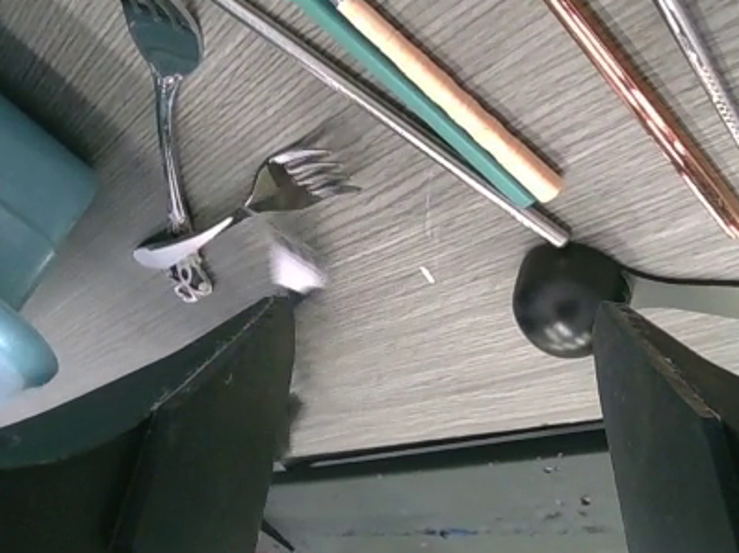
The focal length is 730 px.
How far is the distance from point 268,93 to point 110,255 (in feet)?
0.54

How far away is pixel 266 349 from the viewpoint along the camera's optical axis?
13.2 centimetres

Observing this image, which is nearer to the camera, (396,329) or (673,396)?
(673,396)

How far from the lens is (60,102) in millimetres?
285

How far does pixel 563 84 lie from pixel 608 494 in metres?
0.23

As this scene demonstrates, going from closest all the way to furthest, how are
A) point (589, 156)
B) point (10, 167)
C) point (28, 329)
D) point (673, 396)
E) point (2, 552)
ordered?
point (2, 552)
point (673, 396)
point (589, 156)
point (28, 329)
point (10, 167)

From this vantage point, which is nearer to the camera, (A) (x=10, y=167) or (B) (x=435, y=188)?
(B) (x=435, y=188)

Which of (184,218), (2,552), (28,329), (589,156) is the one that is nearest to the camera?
(2,552)

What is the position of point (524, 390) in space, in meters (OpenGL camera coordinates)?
(0.065, -0.047, -0.301)

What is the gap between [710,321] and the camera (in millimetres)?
224

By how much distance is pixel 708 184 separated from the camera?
0.18 meters

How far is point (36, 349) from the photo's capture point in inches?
8.87

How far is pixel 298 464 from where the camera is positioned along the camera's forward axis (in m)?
0.48

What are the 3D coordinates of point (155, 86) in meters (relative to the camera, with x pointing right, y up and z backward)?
(-0.071, 0.064, -0.247)

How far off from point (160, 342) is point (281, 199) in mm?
186

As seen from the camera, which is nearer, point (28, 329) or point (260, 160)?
point (28, 329)

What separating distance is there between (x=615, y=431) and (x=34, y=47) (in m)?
0.24

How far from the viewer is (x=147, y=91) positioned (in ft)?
0.84

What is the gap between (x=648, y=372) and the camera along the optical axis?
0.11 meters

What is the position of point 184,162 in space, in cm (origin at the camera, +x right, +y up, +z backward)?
(-6.9, 4.3, -28.0)

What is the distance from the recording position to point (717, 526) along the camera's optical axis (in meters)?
0.08

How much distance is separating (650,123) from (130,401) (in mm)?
140

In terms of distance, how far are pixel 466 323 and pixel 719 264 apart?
4.06 inches
